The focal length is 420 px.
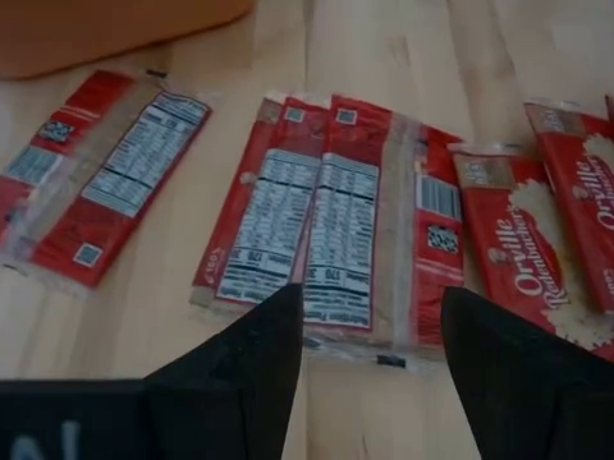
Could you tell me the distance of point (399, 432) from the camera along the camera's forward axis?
0.742 feet

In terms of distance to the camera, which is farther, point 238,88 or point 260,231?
point 238,88

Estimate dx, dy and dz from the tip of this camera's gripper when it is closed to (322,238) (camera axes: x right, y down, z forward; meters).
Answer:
(-0.010, -0.015, 0.131)

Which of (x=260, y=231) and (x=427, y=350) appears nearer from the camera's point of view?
(x=427, y=350)

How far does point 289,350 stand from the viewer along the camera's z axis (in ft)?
0.29

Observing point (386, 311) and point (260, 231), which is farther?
point (260, 231)

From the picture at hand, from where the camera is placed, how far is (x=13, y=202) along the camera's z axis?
0.954 feet

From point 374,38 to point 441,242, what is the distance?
0.721ft

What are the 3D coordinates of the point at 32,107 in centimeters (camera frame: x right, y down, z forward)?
(-22.0, -9.8, 35.1)

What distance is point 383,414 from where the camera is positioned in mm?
231

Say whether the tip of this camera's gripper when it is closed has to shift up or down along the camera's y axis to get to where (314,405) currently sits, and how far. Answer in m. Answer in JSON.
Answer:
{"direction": "down", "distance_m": 0.080}

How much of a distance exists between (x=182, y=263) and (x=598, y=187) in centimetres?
28.5

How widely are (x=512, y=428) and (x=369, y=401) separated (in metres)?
0.18

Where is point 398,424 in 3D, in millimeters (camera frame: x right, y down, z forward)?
(52, 110, 228)

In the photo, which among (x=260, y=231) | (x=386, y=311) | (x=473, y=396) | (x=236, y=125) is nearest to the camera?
(x=473, y=396)

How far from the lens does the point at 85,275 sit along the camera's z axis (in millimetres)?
271

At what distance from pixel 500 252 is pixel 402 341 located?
0.09 metres

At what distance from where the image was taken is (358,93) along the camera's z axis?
0.34 meters

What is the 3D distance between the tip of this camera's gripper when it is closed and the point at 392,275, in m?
0.14

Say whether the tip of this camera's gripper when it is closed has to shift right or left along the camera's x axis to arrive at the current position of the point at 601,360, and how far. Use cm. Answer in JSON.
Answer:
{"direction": "right", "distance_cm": 2.8}

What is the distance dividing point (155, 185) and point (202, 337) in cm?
11.5

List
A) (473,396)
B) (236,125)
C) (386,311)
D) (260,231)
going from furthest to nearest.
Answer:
1. (236,125)
2. (260,231)
3. (386,311)
4. (473,396)

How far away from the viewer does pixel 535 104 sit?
11.72 inches

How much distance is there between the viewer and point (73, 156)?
307mm

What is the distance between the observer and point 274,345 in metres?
0.07

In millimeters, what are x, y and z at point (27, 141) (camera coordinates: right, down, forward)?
(-214, -68, 335)

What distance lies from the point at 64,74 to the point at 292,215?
254mm
